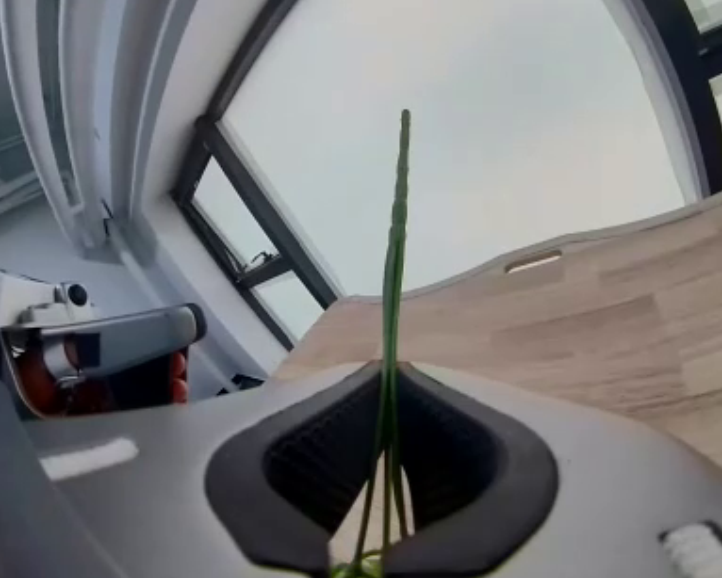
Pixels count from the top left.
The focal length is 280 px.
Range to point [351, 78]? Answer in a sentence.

The z-distance from the camera to point [351, 78] is 793 millimeters.

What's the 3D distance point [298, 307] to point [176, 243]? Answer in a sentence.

The distance from point [298, 307] to point [176, 243] is 1013 millimeters.

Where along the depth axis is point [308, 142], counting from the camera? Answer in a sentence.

Along the camera's viewing axis, point [308, 142] is 1072 millimeters out.

